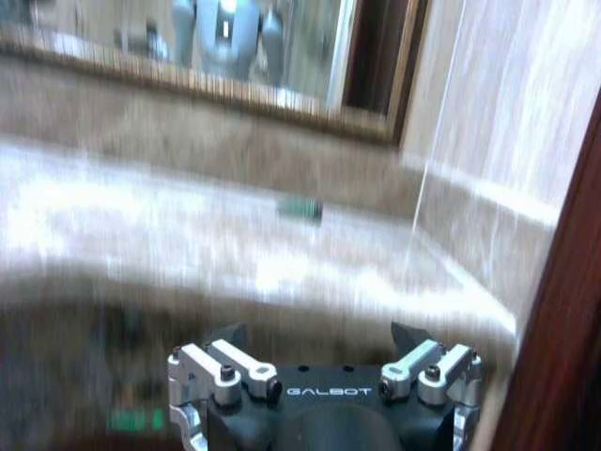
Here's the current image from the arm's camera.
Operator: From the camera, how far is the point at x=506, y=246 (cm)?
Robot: It's roughly 38.9 cm from the lens.
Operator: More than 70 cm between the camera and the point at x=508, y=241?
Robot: No
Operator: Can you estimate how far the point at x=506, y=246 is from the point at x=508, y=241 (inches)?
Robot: approx 0.2 in
